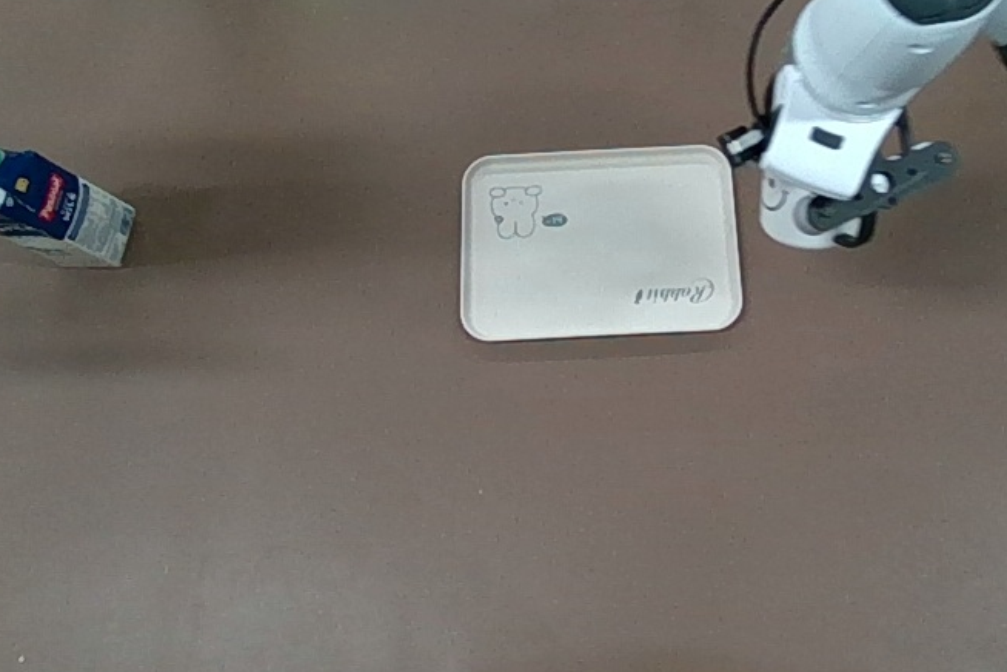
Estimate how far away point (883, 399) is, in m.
1.06
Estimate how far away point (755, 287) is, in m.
1.11
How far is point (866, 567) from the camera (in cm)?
101.2
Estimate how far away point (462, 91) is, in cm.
120.7
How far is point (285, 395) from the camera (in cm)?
108.3
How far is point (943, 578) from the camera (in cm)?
100.4
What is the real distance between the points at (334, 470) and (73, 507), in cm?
27.1
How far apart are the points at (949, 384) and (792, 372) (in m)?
0.17
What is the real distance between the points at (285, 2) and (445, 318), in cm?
46.7
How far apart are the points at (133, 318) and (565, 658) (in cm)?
59.6
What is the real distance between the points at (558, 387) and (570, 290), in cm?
10.8
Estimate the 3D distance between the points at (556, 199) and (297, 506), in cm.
42.7
